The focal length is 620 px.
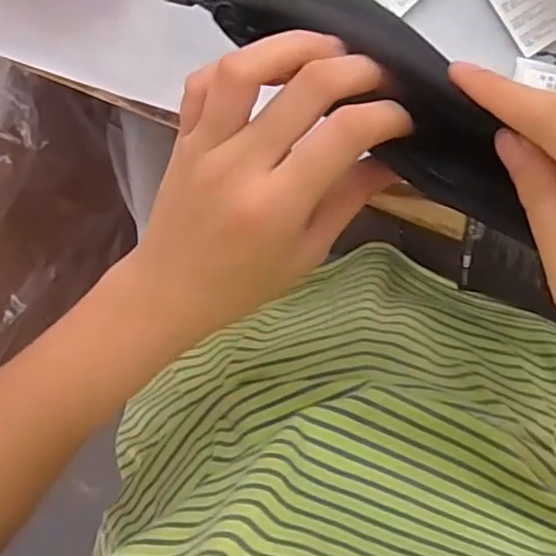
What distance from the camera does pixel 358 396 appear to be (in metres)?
0.31

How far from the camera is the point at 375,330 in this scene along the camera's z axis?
1.140 feet

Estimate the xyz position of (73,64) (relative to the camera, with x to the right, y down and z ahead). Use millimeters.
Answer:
(-139, -148, 416)

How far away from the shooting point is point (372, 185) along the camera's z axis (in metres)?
0.24

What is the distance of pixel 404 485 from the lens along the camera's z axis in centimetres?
29.9

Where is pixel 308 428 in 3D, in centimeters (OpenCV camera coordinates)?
(1.5, 6.8, 29.8)

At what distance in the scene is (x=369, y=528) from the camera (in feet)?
0.91

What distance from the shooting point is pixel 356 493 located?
28.7cm

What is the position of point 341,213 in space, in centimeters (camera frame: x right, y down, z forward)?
(2.7, -2.7, 24.8)

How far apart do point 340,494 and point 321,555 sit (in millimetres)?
34

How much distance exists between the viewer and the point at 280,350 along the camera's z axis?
36.5cm

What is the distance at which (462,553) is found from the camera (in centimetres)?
27.7

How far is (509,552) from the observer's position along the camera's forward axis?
28.3cm
